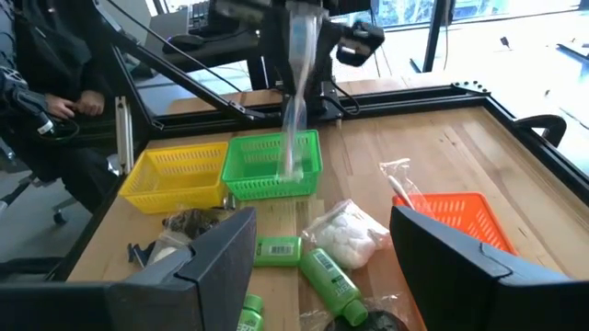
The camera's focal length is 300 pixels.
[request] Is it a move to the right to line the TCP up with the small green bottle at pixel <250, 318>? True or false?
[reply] False.
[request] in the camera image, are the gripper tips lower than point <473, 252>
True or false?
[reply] False.
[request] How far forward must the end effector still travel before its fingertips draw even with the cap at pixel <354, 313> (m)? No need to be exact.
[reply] 0.13 m from the fingertips.
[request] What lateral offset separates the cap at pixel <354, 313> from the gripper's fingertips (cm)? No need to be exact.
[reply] Should be 4 cm to the right.
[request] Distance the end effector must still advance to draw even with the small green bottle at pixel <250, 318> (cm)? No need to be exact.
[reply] Approximately 14 cm.
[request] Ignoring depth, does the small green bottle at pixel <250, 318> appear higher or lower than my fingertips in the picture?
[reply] The small green bottle at pixel <250, 318> is lower in the picture.
